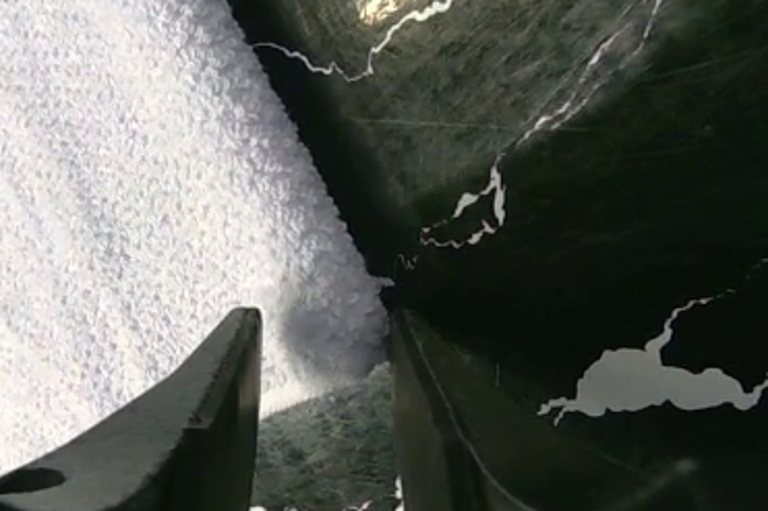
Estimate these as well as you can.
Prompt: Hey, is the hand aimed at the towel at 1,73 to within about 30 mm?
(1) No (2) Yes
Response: (1)

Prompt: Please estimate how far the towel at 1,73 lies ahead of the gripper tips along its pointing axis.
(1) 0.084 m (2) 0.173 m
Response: (1)

